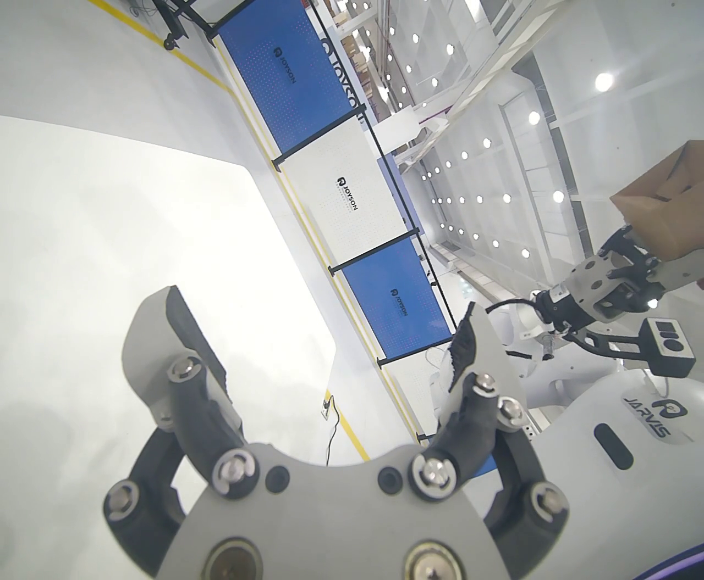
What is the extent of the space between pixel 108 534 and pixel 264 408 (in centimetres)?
24.6

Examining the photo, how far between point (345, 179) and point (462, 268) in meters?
4.527

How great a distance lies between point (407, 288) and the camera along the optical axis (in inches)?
127.50

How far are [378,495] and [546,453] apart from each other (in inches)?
18.34

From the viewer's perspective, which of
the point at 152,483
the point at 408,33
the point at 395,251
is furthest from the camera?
the point at 408,33

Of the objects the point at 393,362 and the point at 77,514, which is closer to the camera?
the point at 77,514

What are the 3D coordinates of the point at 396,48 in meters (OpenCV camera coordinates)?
(1.318, -5.438, 5.505)

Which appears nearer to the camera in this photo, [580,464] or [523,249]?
[580,464]

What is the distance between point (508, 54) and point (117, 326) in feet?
18.411

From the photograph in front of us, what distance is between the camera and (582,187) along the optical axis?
3.909 meters

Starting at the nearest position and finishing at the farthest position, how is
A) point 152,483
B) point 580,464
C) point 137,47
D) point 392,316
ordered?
point 152,483 < point 580,464 < point 137,47 < point 392,316

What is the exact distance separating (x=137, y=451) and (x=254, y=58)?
12.024 feet

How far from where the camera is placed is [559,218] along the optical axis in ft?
14.825

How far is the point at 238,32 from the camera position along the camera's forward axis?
2592mm

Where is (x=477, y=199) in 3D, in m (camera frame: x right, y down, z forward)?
(3.349, -2.252, 6.137)

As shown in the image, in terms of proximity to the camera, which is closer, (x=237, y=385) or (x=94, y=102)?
(x=237, y=385)

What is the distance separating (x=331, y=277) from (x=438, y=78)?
5083mm

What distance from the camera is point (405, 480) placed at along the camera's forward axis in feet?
0.187

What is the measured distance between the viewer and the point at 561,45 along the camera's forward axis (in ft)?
10.258

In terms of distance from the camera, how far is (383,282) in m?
3.266

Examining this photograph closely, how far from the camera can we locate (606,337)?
0.287 m

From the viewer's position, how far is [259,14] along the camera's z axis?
2.506m

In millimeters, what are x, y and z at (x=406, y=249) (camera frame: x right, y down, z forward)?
(818, -527, 3091)
